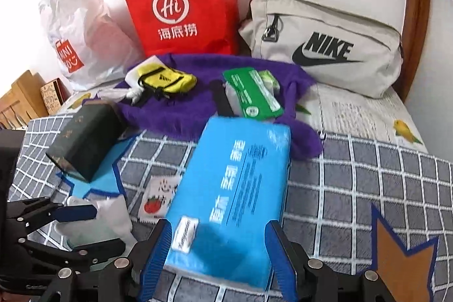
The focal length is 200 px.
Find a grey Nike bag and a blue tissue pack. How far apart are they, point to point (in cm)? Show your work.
Grey Nike bag: at (345, 50), depth ≈ 26.3 cm
Blue tissue pack: at (233, 186), depth ≈ 15.5 cm
Offset across the image ≈ 32.1 cm
Depth offset = 26.3 - 15.5 = 10.8 cm
Straight-line distance = √(offset across the image² + depth offset²) = √(32.1² + 10.8²) = 33.9 cm
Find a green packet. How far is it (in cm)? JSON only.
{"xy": [258, 103], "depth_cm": 26.5}
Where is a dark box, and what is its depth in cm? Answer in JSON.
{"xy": [83, 143], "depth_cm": 23.3}
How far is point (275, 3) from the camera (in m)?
0.28
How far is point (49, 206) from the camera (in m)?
0.17
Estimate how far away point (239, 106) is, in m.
0.28
